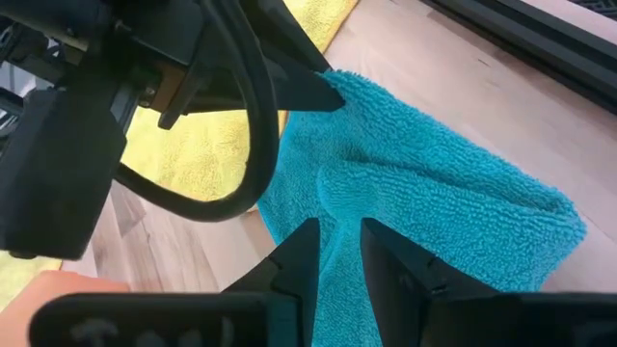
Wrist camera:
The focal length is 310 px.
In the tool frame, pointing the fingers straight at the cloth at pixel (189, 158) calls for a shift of 12.9 cm to the left and 3.7 cm down.
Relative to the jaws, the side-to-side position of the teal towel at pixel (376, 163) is 2.4 cm to the right.
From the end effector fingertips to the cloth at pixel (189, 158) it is 23.8 cm.
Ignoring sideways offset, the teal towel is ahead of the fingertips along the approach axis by 5.8 cm.
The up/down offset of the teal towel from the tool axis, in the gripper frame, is 0.4 cm up.
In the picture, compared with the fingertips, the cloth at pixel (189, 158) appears higher.
